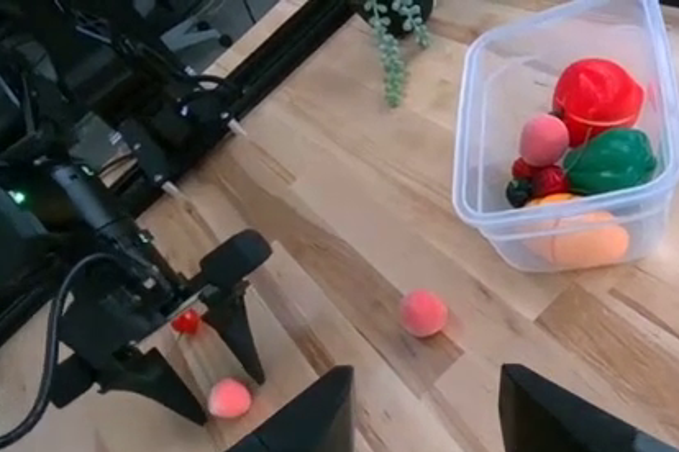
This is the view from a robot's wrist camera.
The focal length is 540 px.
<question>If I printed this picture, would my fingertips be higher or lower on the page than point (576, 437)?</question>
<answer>Higher.</answer>
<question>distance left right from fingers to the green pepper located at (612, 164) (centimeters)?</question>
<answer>12.7 cm to the right.</answer>
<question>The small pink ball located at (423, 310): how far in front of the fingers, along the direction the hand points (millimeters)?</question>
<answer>Approximately 240 mm.</answer>
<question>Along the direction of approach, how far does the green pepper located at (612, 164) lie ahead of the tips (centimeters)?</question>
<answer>Approximately 23.6 cm.</answer>
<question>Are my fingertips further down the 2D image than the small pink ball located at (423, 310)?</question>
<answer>Yes.</answer>
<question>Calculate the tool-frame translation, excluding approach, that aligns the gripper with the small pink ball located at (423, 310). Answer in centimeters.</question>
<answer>1.5 cm to the right / 8.1 cm down.</answer>
